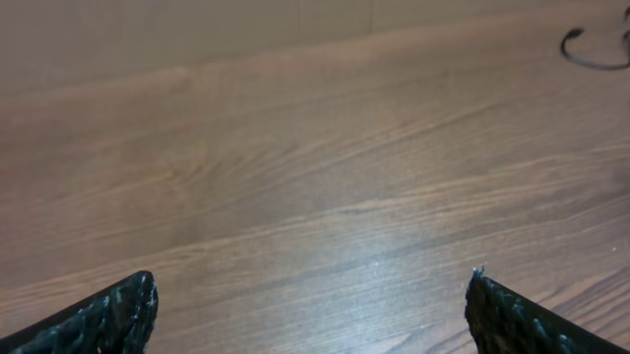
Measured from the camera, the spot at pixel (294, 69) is 23.1 inches away.
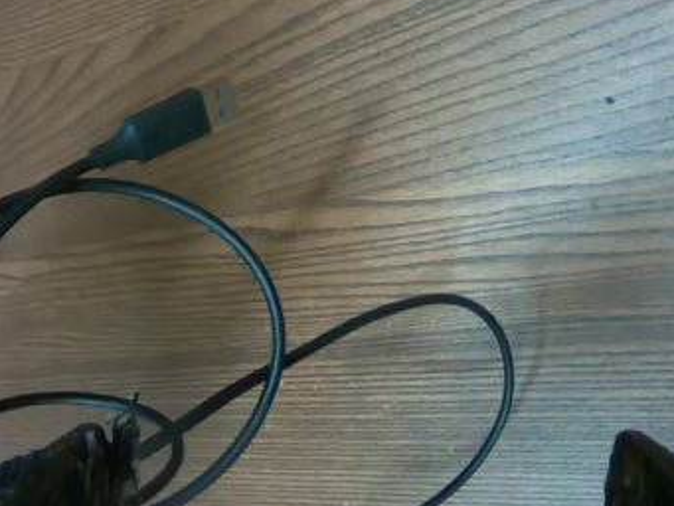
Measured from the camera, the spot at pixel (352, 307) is 13.4 inches away.
